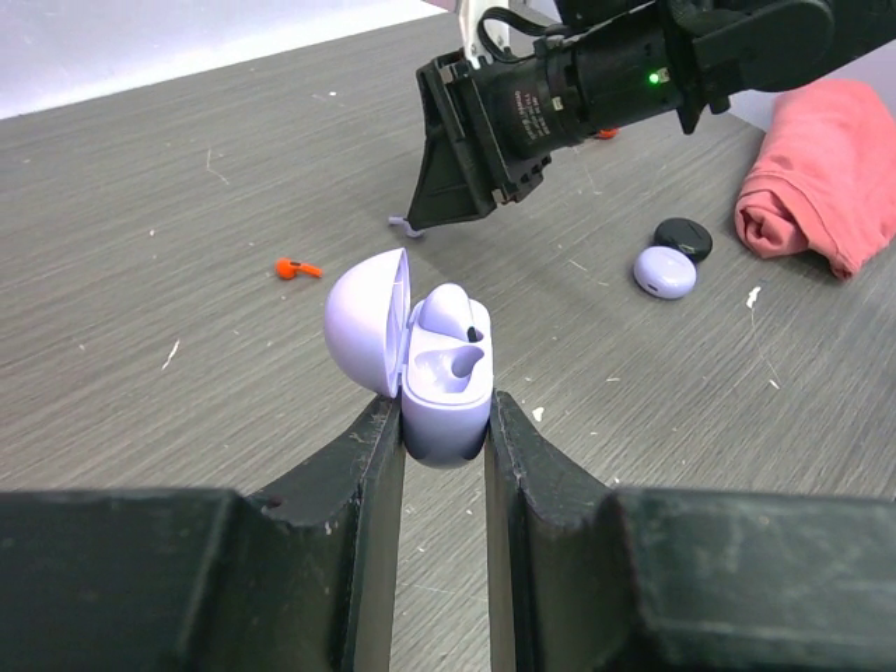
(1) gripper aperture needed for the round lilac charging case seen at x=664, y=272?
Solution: approximately 4.9 centimetres
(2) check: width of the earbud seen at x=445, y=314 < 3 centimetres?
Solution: yes
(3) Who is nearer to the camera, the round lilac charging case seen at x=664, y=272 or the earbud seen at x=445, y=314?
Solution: the earbud
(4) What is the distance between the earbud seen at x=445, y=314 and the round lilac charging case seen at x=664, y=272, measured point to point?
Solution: approximately 34.5 centimetres
